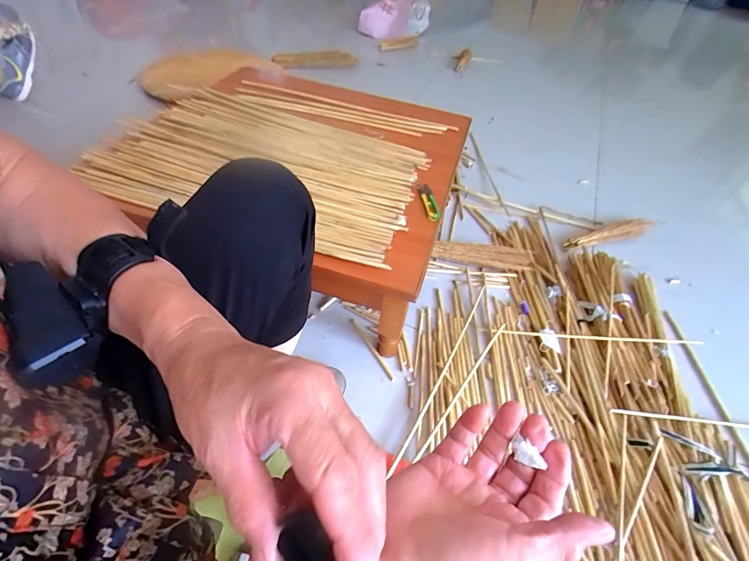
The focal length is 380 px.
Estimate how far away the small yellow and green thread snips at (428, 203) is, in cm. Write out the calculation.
Endpoints: (422, 184), (436, 221)
Real size ≈ 8.1 cm
Size in the image = √((436 - 422)² + (221 - 184)²) = 40 px
Distance from the camera = focal length × real size / size in the image = 380 × 8.1 / 40 = 77.0 cm
